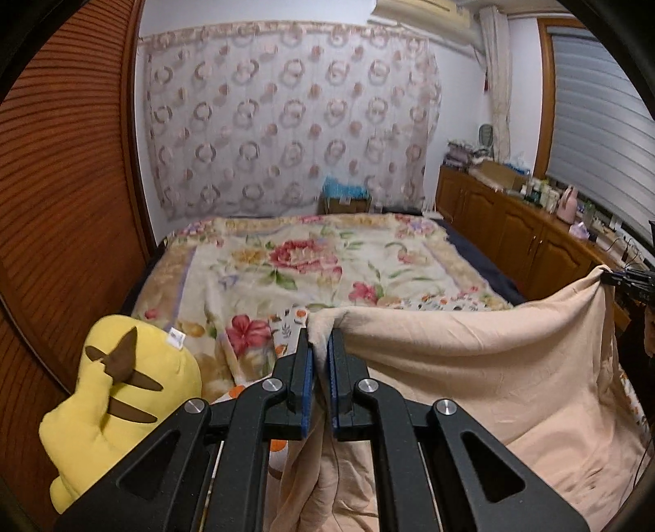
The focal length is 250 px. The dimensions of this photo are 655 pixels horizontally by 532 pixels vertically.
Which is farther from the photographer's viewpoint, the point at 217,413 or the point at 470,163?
the point at 470,163

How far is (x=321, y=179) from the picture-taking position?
1.847 meters

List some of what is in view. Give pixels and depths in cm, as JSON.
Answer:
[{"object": "long wooden sideboard", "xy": [511, 220], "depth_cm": 126.4}, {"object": "peach-coloured soft cloth garment", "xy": [470, 368], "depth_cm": 14.0}]

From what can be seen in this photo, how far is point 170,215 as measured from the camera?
1.751m

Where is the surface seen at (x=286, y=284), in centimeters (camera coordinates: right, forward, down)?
(-11.2, 81.2, 3.0)

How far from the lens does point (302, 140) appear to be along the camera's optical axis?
1664mm

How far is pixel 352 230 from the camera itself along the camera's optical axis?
1.160 m

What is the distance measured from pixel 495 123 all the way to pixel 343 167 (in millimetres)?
1410

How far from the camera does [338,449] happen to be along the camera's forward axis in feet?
0.338

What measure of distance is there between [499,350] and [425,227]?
4.001 ft

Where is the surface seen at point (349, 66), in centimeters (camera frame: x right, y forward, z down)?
(20.6, 137.2, -152.6)

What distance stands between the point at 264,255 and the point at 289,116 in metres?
1.206

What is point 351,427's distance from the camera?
0.064 metres

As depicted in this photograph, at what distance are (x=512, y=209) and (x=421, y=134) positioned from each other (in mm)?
954

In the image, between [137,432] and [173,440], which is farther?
[137,432]

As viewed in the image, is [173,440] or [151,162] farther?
[151,162]

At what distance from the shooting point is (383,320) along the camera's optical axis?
14.5 cm

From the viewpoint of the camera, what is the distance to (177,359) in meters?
0.371
